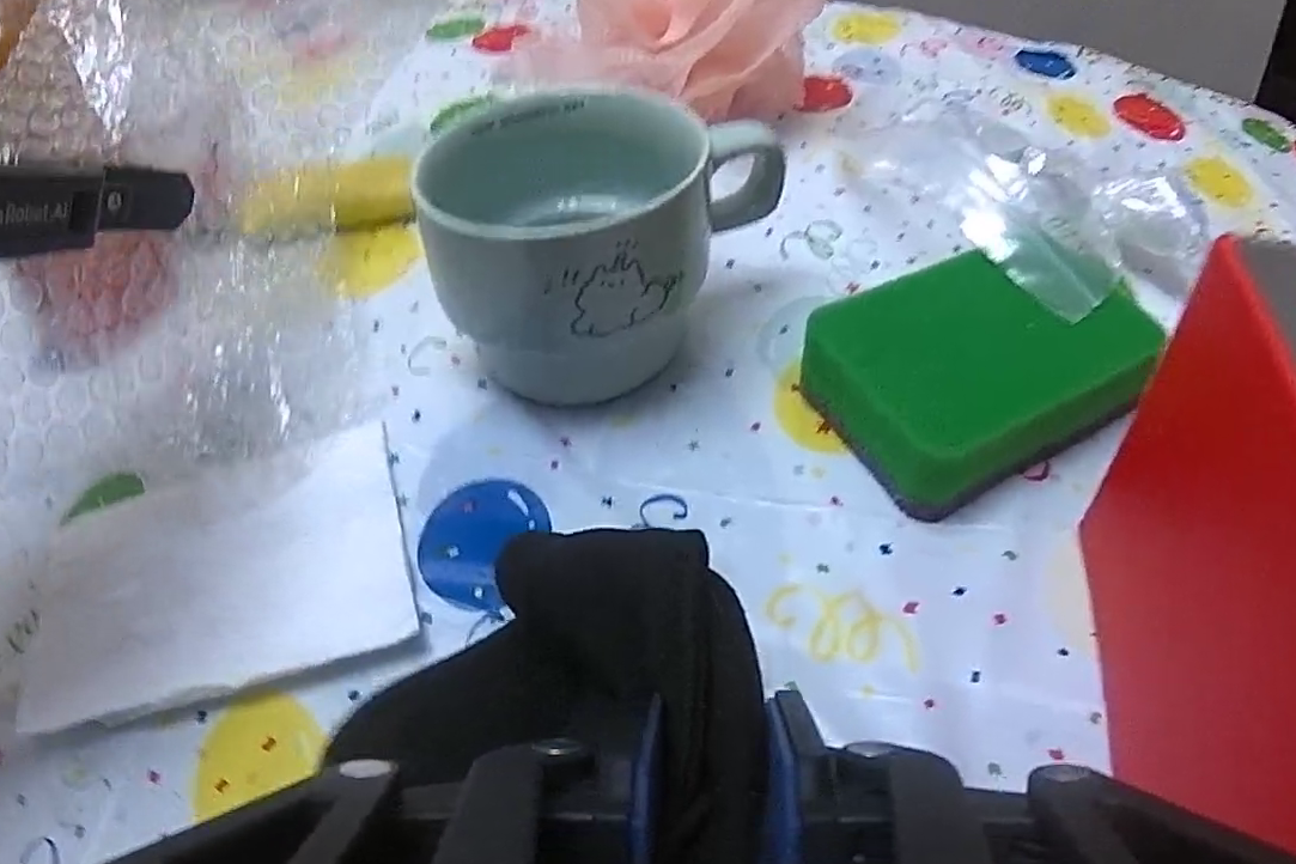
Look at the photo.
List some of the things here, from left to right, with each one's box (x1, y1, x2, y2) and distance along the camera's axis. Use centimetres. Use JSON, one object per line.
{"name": "white folded napkin", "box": [18, 425, 420, 734], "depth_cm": 22.7}
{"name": "light green mug", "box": [414, 89, 785, 404], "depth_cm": 21.4}
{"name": "green sponge", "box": [801, 251, 1166, 521], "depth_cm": 24.5}
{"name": "clear plastic bag", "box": [860, 104, 1120, 321], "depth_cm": 28.6}
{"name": "clear plastic bag", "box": [1093, 172, 1212, 296], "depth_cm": 30.4}

